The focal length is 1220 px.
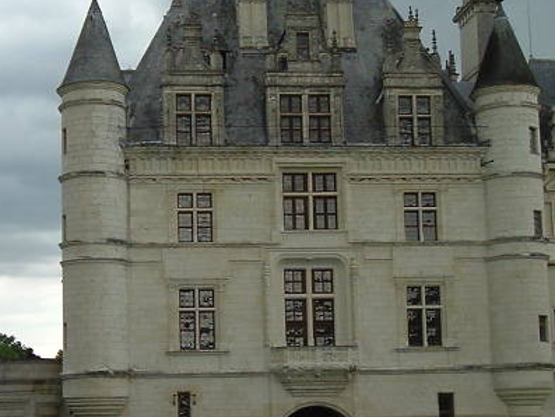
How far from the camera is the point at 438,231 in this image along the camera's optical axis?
40.7 meters

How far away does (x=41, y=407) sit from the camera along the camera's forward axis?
4038cm

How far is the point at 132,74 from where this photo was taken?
42.1m

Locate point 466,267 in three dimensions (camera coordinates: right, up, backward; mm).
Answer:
(6171, -1957, -40641)

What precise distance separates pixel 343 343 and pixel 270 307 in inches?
103

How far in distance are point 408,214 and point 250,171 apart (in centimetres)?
549

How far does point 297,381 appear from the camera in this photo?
126 feet

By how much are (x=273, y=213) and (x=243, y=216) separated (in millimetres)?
956

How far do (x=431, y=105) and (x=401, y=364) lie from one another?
28.5 feet

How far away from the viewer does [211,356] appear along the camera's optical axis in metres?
38.4

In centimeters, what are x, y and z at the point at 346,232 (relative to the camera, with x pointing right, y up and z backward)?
(221, -80, -3995)

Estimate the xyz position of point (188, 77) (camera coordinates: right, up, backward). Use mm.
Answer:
(-2929, 4277, -39976)

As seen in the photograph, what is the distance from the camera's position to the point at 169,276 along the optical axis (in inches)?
1523

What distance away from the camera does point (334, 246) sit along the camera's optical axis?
39847 mm

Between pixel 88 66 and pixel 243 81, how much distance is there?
5.58m

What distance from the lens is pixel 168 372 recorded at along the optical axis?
125 ft

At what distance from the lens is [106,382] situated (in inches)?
1460

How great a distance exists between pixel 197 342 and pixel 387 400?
636 cm
